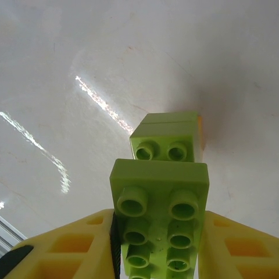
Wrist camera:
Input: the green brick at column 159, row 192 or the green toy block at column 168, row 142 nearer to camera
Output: The green brick.
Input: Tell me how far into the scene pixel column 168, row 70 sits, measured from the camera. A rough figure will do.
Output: Around 17 cm.
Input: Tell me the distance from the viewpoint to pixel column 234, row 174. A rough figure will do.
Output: Around 19 cm.
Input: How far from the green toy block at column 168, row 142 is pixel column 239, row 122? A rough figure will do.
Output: Around 9 cm.
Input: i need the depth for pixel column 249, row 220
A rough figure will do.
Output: Around 20 cm.
